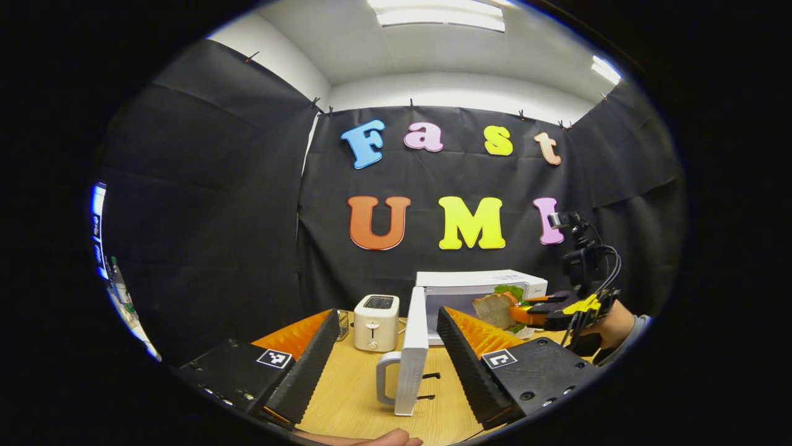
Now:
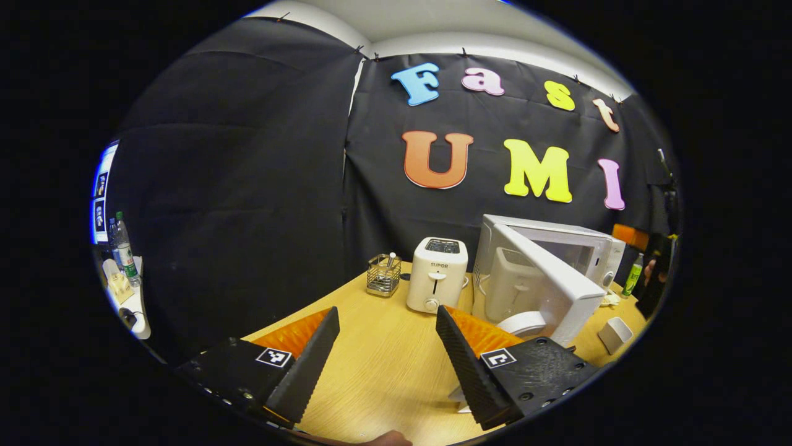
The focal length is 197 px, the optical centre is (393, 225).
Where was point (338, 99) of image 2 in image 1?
[292, 159]
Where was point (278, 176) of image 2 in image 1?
[240, 237]
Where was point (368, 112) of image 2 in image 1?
[318, 175]
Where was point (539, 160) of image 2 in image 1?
[472, 213]
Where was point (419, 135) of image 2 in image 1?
[363, 200]
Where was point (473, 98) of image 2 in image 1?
[413, 157]
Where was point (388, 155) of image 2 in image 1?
[336, 219]
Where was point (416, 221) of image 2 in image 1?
[362, 278]
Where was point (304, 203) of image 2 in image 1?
[263, 262]
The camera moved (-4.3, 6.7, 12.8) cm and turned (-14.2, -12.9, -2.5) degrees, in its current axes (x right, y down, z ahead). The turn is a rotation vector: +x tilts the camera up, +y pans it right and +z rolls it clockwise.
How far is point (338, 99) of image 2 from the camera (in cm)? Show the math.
In image 1: (292, 159)
Lens distortion: too large to triangulate
Estimated depth ~ 72.3 cm
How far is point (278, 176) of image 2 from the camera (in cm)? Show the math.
In image 1: (240, 237)
Lens distortion: too large to triangulate
Estimated depth ~ 61.7 cm
